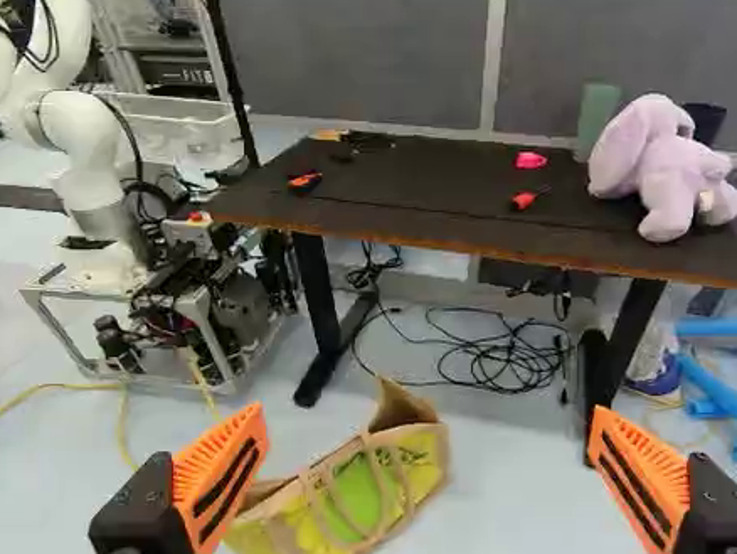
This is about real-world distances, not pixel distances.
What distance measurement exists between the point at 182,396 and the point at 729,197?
59.14 inches

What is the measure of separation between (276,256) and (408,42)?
758 mm

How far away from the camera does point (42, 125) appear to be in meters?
0.91

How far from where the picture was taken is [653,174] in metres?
0.69

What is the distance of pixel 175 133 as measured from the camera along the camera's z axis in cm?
120.7

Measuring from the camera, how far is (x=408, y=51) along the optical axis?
1210mm

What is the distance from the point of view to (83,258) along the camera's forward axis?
105.7 cm

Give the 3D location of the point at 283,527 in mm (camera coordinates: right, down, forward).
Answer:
(-163, 478, 741)

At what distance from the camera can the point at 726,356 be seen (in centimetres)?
119.4

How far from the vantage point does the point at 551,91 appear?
1.09 meters

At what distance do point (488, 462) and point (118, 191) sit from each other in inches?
44.23

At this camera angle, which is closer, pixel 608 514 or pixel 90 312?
pixel 608 514

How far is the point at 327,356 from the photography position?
135.1cm

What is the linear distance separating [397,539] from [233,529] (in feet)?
1.24

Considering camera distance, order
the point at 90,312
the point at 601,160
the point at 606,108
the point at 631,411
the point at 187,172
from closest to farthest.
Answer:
the point at 601,160 → the point at 606,108 → the point at 631,411 → the point at 187,172 → the point at 90,312

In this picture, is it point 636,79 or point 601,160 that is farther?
point 636,79

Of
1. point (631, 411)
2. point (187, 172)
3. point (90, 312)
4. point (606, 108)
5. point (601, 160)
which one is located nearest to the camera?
point (601, 160)

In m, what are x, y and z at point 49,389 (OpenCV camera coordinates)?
(-1.033, 0.377, 1.428)

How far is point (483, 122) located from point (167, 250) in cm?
95.2

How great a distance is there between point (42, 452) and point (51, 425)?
3.92 inches

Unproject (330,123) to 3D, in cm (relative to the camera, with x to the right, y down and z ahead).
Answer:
(-11.1, -48.3, 140.2)

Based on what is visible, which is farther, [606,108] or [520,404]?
[520,404]

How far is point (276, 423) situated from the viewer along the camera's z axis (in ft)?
3.95
